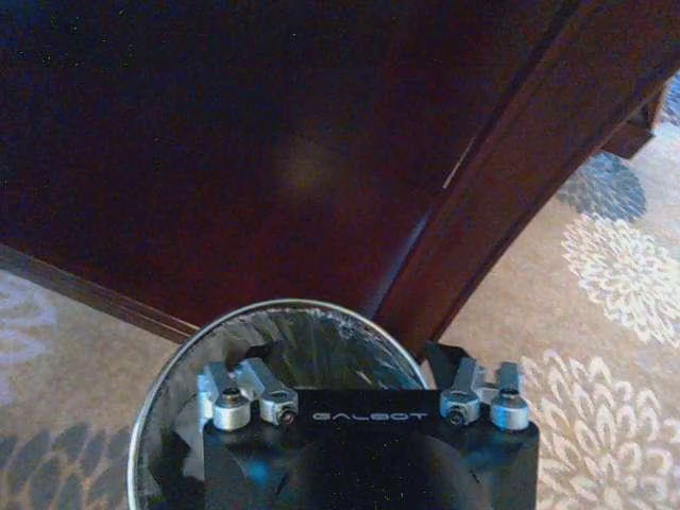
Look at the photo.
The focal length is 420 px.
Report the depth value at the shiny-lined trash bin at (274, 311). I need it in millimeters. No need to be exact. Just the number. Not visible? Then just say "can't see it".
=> 363
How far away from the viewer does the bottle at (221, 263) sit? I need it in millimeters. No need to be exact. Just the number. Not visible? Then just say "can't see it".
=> can't see it
